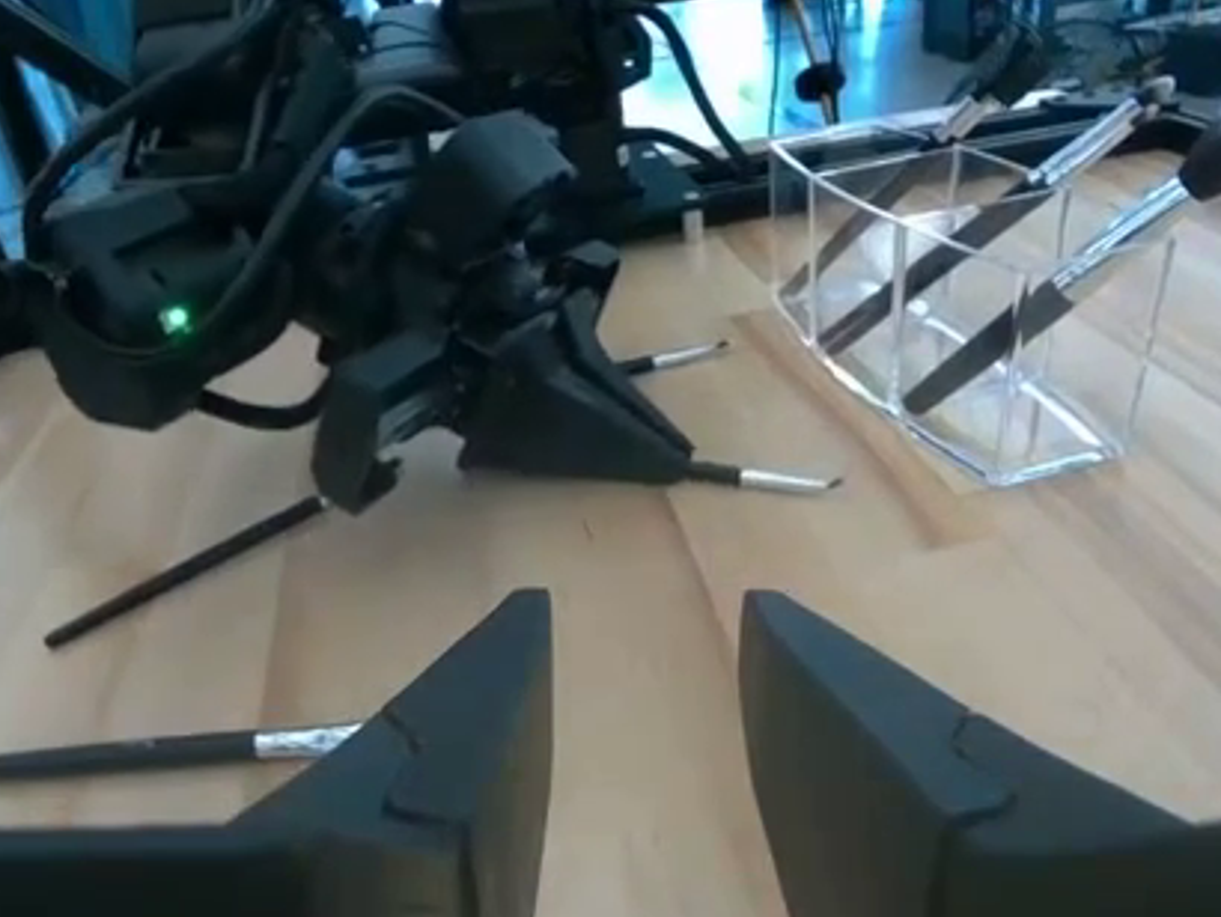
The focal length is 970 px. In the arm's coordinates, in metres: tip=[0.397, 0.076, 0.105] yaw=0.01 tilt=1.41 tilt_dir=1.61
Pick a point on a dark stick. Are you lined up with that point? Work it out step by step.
Dark stick: at (171, 582)
Going straight down, the gripper lands: below the picture
Error right in the picture ≈ -0.165 m
Error up in the picture ≈ 0.185 m
Picture right, in the arm's axes = (cos(yaw), sin(yaw)) = (cos(0.01), sin(0.01)) = (1.000, 0.010)
Picture up, in the arm's axes = (-sin(yaw), cos(yaw)) = (-0.010, 1.000)
Move = error right × picture right + error up × picture up = -0.165 × (1.000, 0.010) + 0.185 × (-0.010, 1.000) = (-0.167, 0.183) m
Goal = tip + move = (0.397, 0.076) + (-0.167, 0.183) = (0.230, 0.259) m
Distance to move = √((-0.167)² + 0.183²) = 0.248 m
Lined up (within 0.02 m)? 0.248 ≥ 0.02, so no
